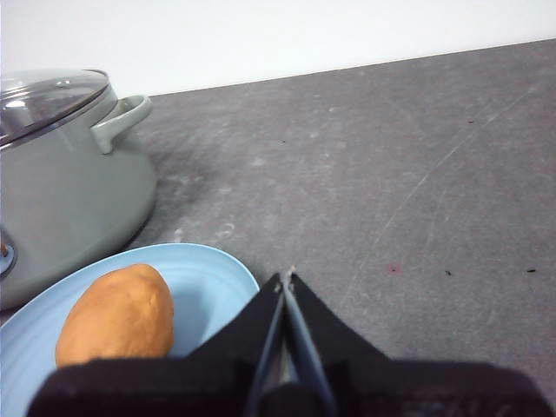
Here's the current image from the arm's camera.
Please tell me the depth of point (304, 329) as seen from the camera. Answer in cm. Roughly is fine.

9 centimeters

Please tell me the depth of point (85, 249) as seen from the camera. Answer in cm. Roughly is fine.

32 centimeters

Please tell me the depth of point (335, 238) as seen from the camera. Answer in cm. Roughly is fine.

33 centimeters

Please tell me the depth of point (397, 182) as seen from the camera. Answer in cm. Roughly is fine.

38 centimeters

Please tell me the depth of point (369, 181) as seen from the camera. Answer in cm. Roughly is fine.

39 centimeters

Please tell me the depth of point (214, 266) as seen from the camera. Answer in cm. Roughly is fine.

31 centimeters

